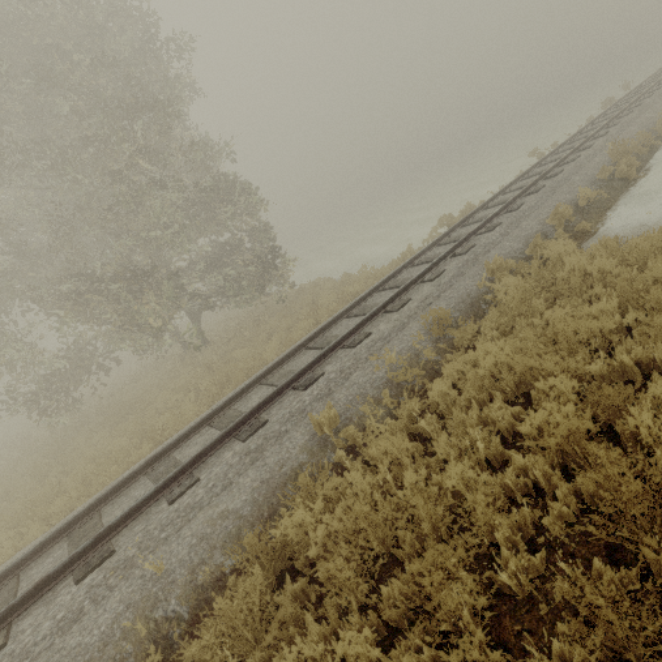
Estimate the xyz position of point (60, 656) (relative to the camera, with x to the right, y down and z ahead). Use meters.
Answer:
(-3.03, 3.68, 4.97)

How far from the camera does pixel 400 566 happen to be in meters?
4.20

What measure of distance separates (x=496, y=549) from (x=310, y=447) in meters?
3.12

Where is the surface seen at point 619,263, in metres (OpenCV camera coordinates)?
(5.00, -1.17, 6.85)

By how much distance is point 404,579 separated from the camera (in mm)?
4046

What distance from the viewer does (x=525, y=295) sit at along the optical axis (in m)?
7.15

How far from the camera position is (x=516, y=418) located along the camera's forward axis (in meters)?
5.11

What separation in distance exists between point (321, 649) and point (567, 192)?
40.5 ft

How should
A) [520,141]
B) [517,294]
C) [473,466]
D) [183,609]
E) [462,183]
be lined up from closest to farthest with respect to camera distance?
[473,466]
[183,609]
[517,294]
[462,183]
[520,141]

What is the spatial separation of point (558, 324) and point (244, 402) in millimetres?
6290

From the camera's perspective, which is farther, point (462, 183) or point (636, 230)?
point (462, 183)

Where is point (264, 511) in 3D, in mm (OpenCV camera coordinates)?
(-860, 2382, 5593)

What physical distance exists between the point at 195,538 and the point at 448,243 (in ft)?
33.0

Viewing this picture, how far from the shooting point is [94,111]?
13914mm

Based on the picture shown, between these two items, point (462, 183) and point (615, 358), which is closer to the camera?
point (615, 358)

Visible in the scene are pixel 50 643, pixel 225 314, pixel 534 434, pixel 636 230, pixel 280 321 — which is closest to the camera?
pixel 534 434

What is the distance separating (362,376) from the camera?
24.4 feet

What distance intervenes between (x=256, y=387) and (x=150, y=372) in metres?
12.8

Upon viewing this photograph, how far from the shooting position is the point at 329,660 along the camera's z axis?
3248mm

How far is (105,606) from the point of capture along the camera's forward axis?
5372 mm

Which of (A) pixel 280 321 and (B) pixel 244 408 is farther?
(A) pixel 280 321
